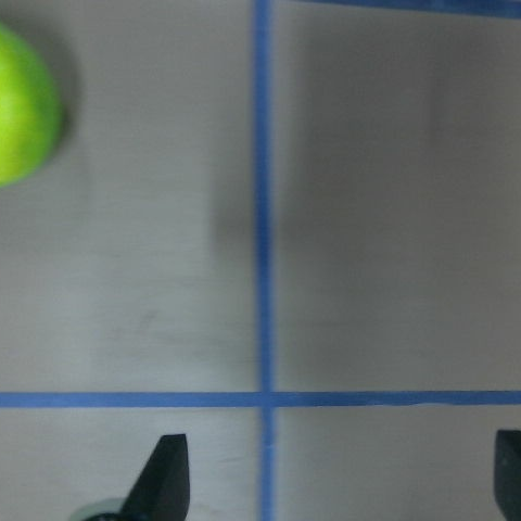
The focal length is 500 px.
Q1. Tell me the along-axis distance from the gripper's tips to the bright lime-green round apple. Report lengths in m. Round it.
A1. 0.10

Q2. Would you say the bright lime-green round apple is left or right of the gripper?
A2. left

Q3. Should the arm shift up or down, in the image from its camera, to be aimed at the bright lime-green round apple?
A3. up

